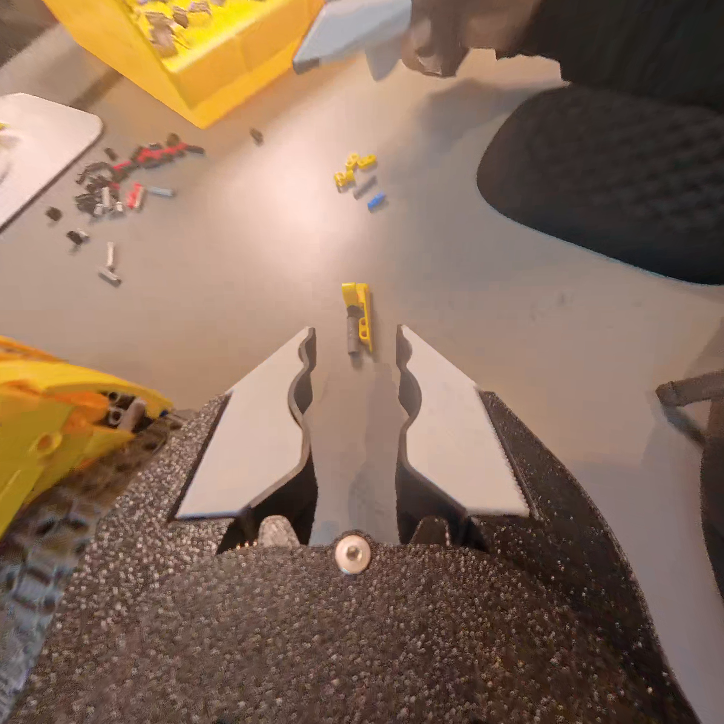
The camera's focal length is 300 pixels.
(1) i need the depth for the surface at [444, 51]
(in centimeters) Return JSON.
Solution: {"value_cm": 21.9}
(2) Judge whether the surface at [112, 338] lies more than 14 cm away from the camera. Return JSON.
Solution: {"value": true}
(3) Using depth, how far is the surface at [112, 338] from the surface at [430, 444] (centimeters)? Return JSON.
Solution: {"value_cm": 23.6}
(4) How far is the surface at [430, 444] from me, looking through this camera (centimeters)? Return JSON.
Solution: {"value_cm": 7.8}
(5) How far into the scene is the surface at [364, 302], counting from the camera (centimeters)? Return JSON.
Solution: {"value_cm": 19.2}
